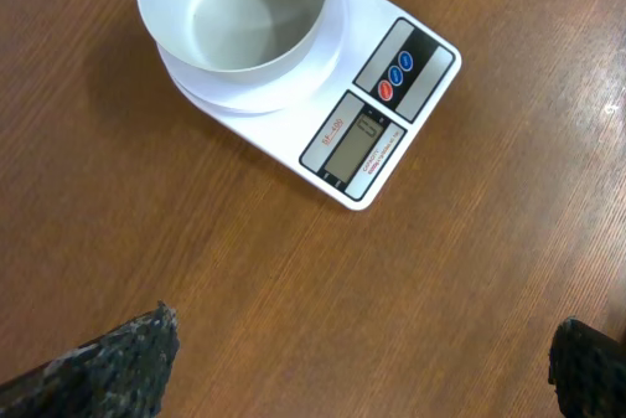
Which way must you shift to be aligned with the scale near x=351, y=102: left or right? Reply in plain English. Looks like left.
how much further forward from the gripper tips to the scale near x=351, y=102
Reply in plain English. Looks like 23.6 cm.
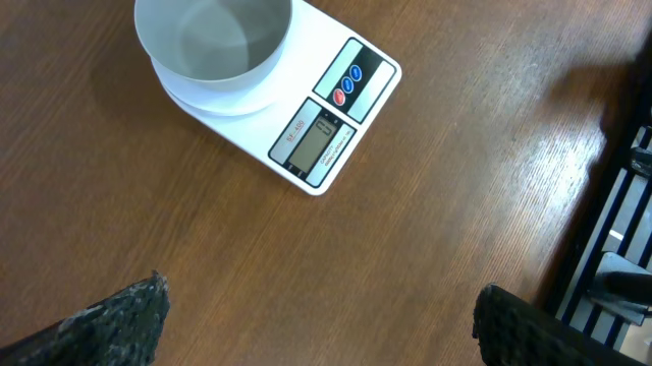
Which way must you shift to be aligned with the scale near x=295, y=120: left or right? Reply in plain English. Looks like left.
how much further forward from the gripper tips to the scale near x=295, y=120
Reply in plain English. Looks like 22.7 cm.
